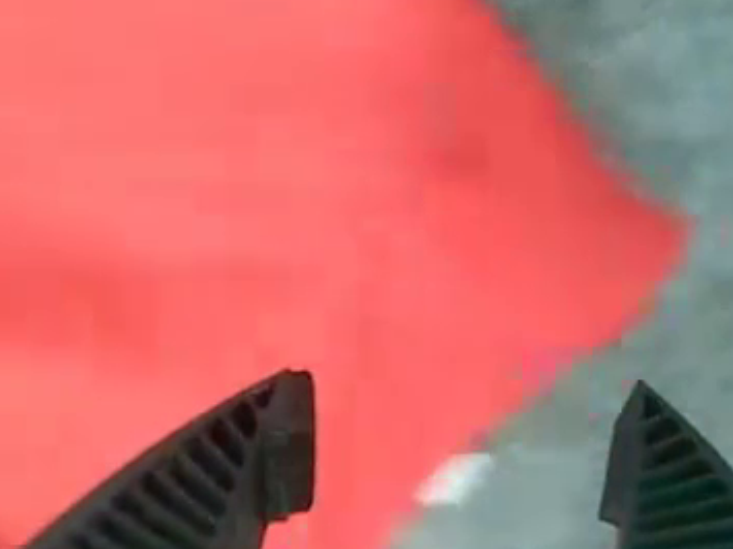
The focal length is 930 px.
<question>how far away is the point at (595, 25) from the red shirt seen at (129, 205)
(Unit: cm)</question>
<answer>10.5 centimeters</answer>
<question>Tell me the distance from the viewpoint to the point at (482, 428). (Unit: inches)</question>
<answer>8.3 inches</answer>
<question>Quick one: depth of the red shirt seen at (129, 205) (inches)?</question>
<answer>8.0 inches</answer>
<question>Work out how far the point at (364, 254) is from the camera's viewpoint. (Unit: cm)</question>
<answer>20.3 centimeters</answer>
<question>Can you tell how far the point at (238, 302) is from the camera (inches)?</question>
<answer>8.1 inches</answer>
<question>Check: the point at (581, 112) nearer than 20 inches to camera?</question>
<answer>yes</answer>
